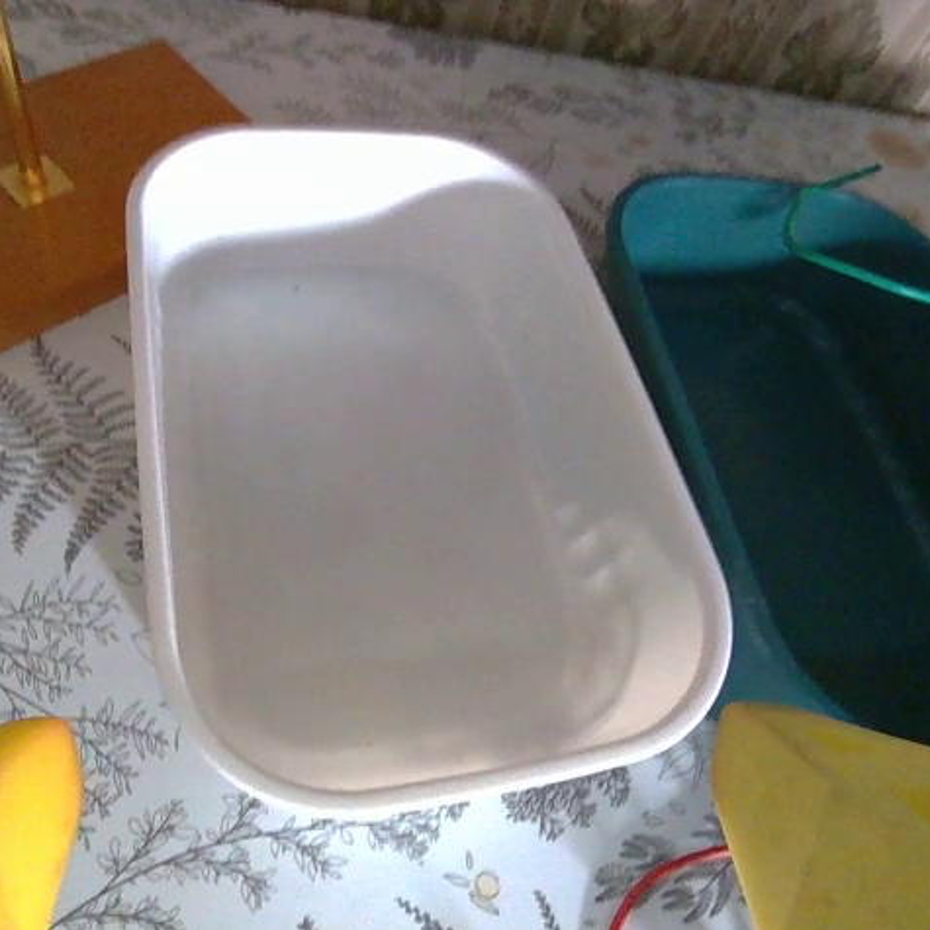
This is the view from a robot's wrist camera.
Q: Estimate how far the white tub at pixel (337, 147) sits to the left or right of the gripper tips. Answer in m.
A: left: 0.020
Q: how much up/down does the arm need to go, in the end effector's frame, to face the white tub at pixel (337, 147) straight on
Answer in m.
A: up: 0.056
